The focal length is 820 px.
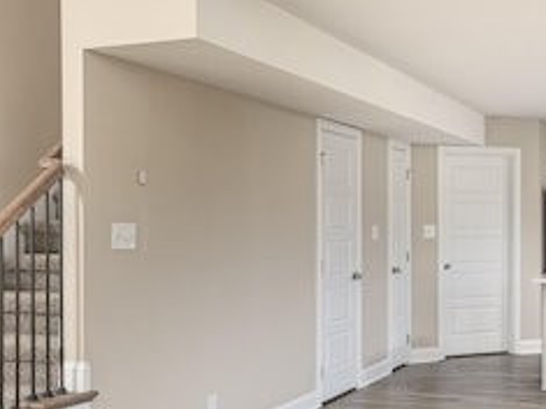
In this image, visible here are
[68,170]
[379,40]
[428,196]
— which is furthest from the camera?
[428,196]

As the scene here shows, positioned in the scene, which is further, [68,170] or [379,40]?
[379,40]

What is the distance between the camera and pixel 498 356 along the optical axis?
8.06 m

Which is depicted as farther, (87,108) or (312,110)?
(312,110)

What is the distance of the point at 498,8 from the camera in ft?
13.6

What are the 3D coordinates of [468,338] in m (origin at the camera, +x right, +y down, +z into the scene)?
(2.00, 1.36, 8.13)

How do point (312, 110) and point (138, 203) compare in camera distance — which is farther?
point (312, 110)

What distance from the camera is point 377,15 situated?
14.3ft

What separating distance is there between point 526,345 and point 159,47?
5.79 m

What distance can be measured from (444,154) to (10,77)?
14.6 ft

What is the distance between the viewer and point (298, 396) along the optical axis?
5735mm

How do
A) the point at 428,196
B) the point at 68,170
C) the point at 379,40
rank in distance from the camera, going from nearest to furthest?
the point at 68,170 → the point at 379,40 → the point at 428,196

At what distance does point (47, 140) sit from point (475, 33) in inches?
105

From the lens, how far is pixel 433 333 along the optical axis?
793cm

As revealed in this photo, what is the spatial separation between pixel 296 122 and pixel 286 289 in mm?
1177

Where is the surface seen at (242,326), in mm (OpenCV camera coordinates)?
(-173, 756, 5108)

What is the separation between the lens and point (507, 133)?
8320 mm

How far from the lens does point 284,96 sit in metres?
5.10

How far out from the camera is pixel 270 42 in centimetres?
415

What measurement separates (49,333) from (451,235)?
501 centimetres

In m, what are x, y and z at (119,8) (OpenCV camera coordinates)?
(-0.67, -0.88, 3.78)

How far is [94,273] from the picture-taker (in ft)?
12.8

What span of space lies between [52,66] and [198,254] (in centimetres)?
157
